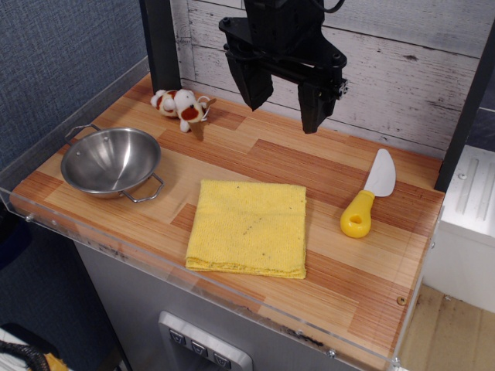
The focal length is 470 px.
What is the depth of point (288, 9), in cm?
28.3
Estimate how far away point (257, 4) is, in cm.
28.1
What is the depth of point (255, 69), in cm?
35.0
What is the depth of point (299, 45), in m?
0.303
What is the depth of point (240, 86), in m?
0.355
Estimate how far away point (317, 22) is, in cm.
31.3
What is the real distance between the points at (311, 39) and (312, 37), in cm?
0.2
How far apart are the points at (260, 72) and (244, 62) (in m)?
0.024
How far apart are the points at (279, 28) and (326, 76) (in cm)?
4.3
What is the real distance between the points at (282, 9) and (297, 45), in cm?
3.1
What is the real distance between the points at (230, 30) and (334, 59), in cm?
8.2
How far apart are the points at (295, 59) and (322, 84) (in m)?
0.024
